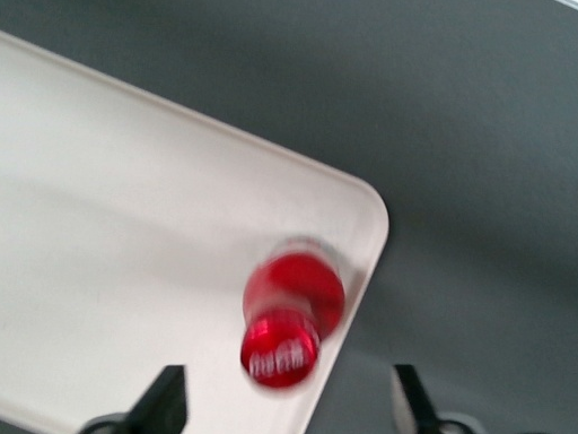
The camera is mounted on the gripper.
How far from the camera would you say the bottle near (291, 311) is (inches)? approx. 6.5 inches
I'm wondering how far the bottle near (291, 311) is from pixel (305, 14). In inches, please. approx. 9.5 inches
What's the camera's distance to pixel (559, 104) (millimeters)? approx. 316 millimeters
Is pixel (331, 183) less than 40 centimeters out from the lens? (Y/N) Y
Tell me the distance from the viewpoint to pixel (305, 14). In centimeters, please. approx. 32.0 centimeters
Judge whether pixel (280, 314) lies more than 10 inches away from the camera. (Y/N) N
